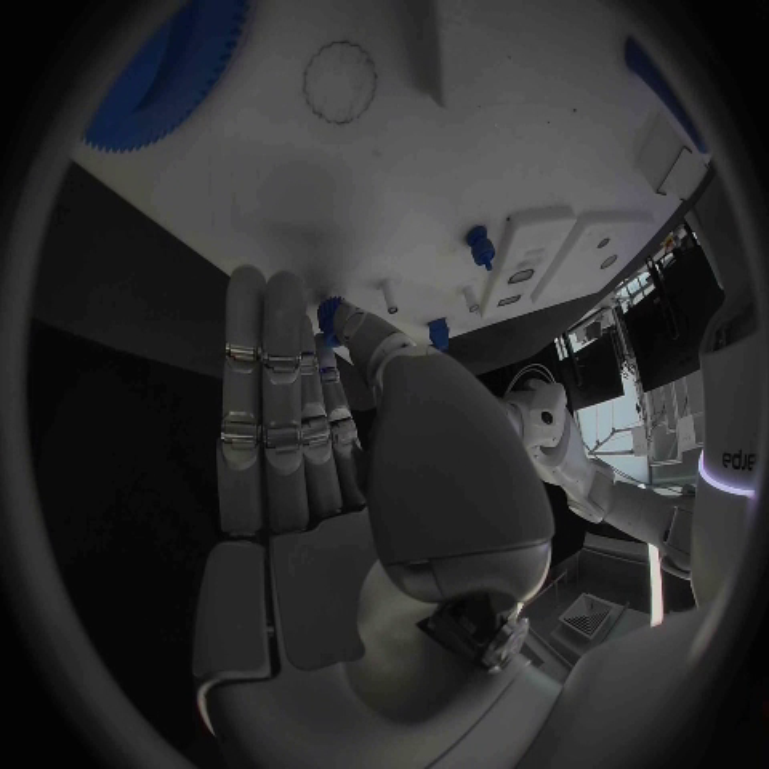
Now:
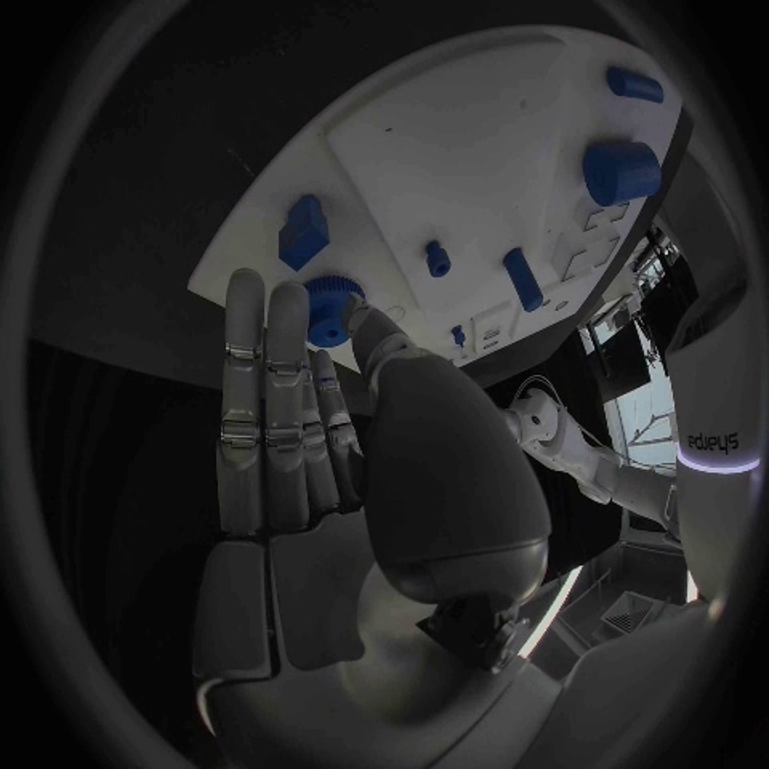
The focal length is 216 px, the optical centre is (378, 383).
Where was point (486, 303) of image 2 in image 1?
[542, 187]
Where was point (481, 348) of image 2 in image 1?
[494, 303]
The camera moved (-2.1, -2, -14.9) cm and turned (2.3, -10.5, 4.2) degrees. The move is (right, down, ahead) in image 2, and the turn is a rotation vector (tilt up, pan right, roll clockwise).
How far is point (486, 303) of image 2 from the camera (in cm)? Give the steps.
Same point in image 1: (542, 187)
Lens distortion: too large to triangulate
Estimated depth ~ 21.4 cm
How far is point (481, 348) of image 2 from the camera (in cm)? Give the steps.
Same point in image 1: (494, 303)
Lens distortion: too large to triangulate
Estimated depth ~ 31.3 cm
